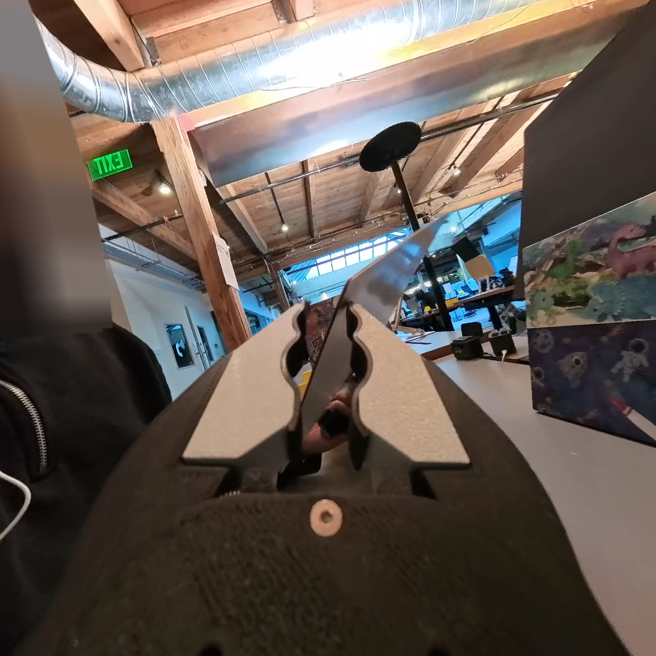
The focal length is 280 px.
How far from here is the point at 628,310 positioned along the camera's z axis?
26.0 cm

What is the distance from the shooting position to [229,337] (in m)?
2.047

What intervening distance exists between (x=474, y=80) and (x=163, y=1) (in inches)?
99.88

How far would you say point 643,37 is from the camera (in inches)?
11.20

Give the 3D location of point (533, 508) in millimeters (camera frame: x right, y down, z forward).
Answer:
(41, 36, 55)

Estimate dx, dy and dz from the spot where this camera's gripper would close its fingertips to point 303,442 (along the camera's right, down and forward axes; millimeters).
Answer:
(-33, 166, 212)

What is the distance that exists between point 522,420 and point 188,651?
423 millimetres

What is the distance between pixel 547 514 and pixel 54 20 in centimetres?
313.9

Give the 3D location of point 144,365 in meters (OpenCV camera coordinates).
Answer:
(-0.274, 0.055, 0.411)

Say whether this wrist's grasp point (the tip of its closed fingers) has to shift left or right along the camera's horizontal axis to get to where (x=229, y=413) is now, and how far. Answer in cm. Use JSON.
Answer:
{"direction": "left", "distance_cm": 2.7}

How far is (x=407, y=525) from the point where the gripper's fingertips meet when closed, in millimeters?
116

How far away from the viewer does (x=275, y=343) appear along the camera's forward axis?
10.0cm

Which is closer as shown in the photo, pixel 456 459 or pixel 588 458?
pixel 456 459

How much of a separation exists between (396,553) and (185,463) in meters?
0.048

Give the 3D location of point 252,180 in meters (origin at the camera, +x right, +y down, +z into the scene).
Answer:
(-1.096, -2.130, 3.987)

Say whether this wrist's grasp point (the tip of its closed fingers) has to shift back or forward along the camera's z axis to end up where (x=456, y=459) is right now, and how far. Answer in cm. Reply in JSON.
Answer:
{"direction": "back", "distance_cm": 8.9}

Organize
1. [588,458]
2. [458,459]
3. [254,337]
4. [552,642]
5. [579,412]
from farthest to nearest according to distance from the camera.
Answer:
[579,412] > [588,458] > [254,337] > [458,459] > [552,642]

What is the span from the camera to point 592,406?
0.961 ft

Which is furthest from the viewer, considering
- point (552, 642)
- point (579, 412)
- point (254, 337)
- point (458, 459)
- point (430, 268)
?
point (430, 268)

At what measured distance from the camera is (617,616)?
14.0 centimetres

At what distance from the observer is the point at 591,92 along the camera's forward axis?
1.106ft

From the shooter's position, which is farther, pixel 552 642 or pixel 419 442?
pixel 419 442

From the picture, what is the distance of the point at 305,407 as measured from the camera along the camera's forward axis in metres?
0.186

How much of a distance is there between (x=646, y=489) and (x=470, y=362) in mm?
525

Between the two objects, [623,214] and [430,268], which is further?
[430,268]

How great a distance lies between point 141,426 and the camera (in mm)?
359

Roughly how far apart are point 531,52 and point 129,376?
156.21 inches
